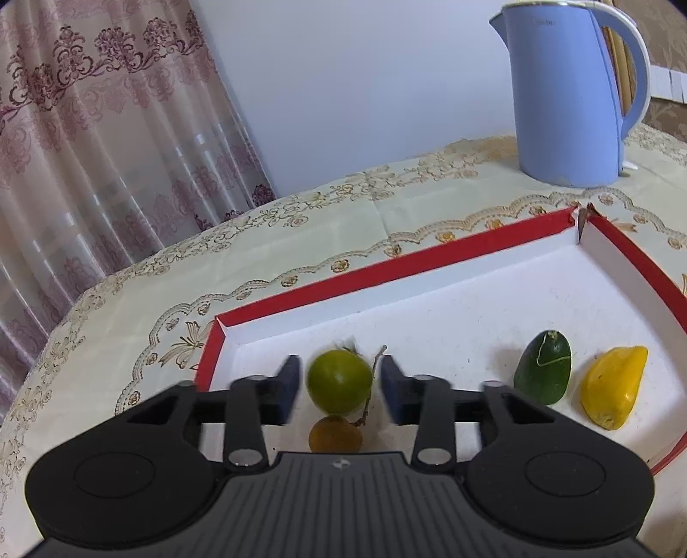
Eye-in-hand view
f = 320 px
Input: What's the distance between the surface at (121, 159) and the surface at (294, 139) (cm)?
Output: Around 63.2 cm.
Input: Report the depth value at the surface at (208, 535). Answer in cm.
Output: Its depth is about 3.8 cm.
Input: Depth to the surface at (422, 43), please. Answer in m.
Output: 0.807 m, roughly.
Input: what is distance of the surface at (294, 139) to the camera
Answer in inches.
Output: Roughly 44.1 in.
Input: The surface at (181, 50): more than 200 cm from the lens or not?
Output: No.
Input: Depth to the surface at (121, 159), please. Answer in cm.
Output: 72.2 cm.
